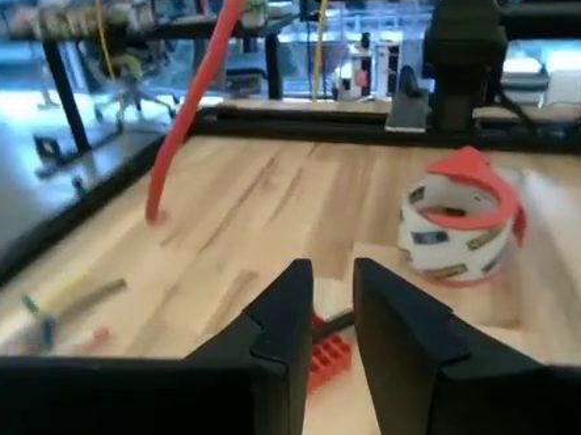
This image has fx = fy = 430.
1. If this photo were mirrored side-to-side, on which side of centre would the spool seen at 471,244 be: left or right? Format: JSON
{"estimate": "left"}
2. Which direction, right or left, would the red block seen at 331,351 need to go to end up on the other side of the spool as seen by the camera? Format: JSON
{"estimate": "right"}
